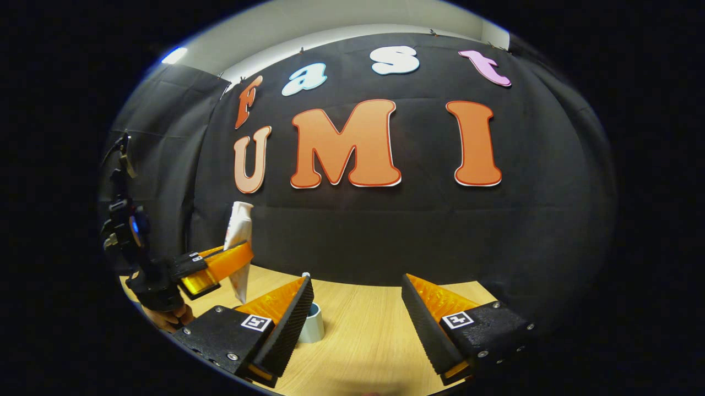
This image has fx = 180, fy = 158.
Q: Where along the depth axis is point (378, 235), counting from the camera? Give it in centimetres.
A: 53.5 cm
Q: At which pixel can you see a black cloth wall, and how far away, in centimetres?
A: (385, 236), 53.0 cm
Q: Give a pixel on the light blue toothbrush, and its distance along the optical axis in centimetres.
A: not in this picture
Q: need distance point (216, 120) to point (301, 248)
Give it in centimetres.
A: 100.5 cm
